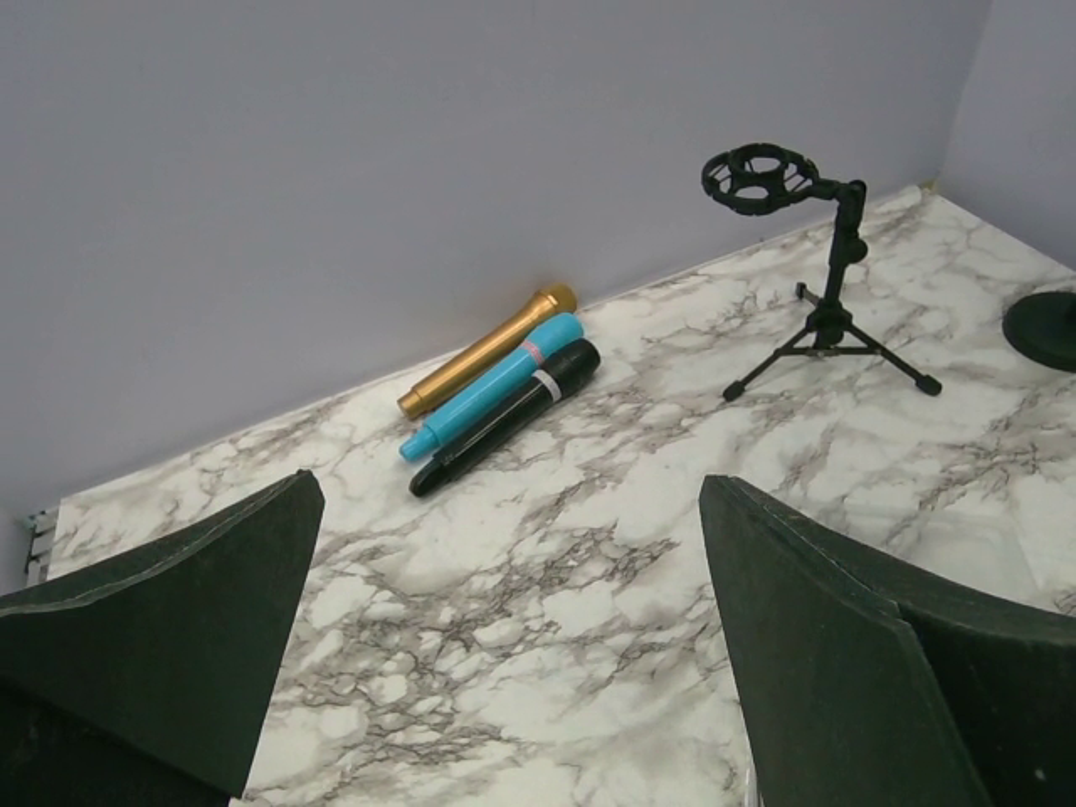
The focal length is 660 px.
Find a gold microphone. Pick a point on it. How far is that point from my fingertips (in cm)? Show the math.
Where the fingertips would meet: pixel (514, 494), depth ≈ 14.9 cm
Gold microphone: pixel (555, 298), depth ≈ 73.4 cm
Forward = object depth - fingertip depth = 73.4 - 14.9 = 58.5 cm
Right of the fingertips ≈ 2.1 cm
Down from the fingertips ≈ -14.4 cm
Straight-line distance = √(forward² + right² + down²) = √(58.5² + 2.1² + (-14.4)²) = 60.3 cm
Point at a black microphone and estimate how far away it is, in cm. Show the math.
Pixel: (569, 369)
Opposite edges: (410, 488), (596, 349)
Size in pixels = √((596 - 410)² + (488 - 349)²) = 232 px
Actual size ≈ 23.3 cm
Depth = focal length · actual size / size in pixels = 660 · 23.3 / 232 = 66.3 cm
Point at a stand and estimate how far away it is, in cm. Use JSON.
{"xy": [730, 175], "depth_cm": 58.9}
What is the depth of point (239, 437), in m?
0.72
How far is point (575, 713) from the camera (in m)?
0.47
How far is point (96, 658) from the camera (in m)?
0.07
